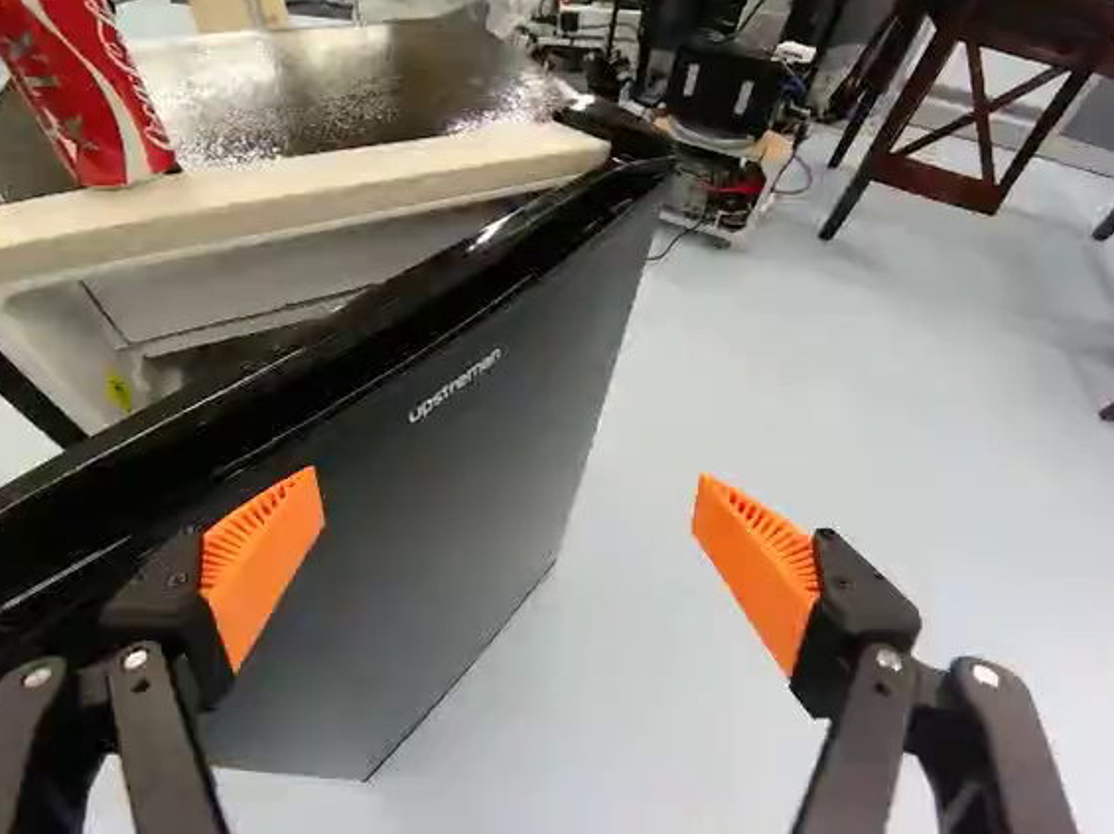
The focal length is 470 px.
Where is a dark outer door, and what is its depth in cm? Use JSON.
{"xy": [474, 418], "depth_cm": 32.9}
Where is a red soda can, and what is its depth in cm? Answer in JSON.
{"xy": [73, 77], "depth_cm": 23.4}
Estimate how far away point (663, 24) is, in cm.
251.3
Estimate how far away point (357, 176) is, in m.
0.300
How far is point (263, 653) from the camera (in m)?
0.289
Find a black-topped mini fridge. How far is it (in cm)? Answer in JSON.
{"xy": [346, 85], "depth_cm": 41.0}
